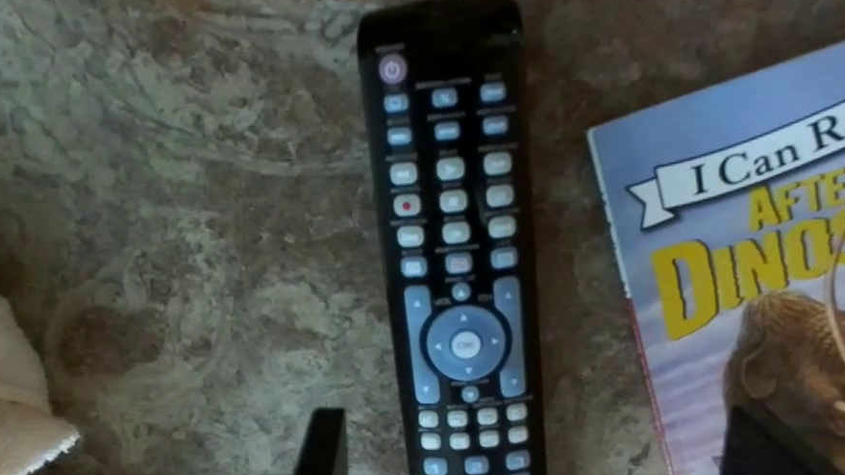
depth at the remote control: 20 centimeters
